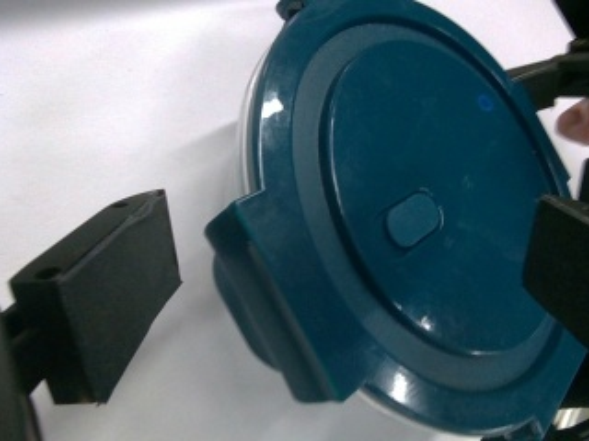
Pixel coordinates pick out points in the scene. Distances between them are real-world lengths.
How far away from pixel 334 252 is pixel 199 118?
0.100 metres

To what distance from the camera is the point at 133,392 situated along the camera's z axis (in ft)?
0.426

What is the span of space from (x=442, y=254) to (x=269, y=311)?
5.5 cm

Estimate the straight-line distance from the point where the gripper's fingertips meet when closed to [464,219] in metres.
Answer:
0.039

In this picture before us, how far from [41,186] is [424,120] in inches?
4.95

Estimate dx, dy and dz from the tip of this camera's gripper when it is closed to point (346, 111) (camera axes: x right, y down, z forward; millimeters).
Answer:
(-3, -33, 1)

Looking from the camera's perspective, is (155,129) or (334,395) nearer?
(334,395)

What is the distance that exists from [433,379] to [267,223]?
5.9 centimetres

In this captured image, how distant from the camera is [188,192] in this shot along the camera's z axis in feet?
0.519

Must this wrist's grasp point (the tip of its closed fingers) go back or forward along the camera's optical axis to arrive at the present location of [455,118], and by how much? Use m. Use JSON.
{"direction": "forward", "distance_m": 0.026}

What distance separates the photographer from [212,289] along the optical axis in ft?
0.498

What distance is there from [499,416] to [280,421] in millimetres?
78

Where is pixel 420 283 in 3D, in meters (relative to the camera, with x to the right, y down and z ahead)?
(0.034, 0.017, 0.107)

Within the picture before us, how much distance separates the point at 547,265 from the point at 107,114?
0.149m

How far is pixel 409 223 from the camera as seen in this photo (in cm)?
11.0

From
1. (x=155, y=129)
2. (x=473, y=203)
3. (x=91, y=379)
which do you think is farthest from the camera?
(x=155, y=129)

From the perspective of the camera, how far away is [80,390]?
7.2 centimetres

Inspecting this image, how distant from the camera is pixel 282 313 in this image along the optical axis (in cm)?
8.9

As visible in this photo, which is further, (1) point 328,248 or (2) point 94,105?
(2) point 94,105

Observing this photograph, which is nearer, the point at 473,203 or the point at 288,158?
the point at 288,158

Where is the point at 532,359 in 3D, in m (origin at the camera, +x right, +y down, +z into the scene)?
(0.076, 0.044, 0.121)

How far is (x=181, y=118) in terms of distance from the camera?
16.5cm

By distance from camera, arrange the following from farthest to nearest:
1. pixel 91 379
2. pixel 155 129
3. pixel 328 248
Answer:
pixel 155 129 → pixel 328 248 → pixel 91 379

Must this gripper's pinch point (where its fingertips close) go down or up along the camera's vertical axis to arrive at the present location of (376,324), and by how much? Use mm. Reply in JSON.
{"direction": "down", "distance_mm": 24}

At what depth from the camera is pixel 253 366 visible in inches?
5.93

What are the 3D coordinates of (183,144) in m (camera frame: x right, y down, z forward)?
(-0.044, -0.030, 0.163)

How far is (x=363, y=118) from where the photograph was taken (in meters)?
0.114
